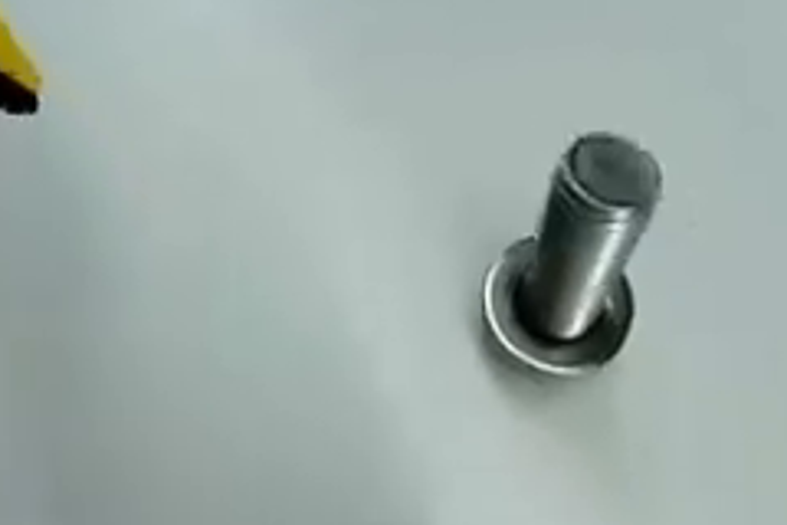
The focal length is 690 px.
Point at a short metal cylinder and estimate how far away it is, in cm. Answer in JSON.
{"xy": [608, 182], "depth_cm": 11.5}
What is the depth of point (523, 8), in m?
0.230
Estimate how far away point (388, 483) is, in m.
0.163
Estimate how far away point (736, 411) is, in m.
0.168
